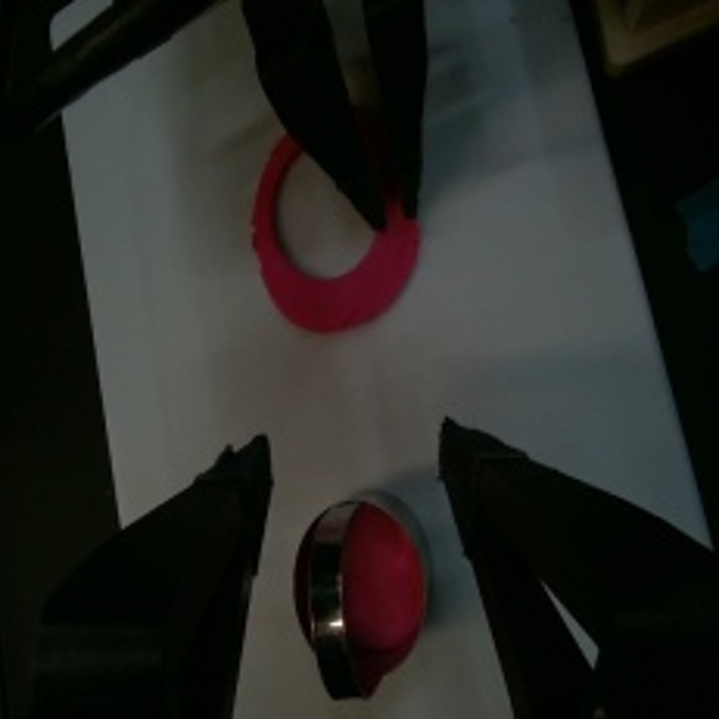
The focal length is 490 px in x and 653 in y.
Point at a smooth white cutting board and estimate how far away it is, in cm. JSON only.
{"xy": [524, 319], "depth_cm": 19.7}
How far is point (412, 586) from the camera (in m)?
0.184
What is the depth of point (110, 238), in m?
0.269
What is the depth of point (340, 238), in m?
0.224
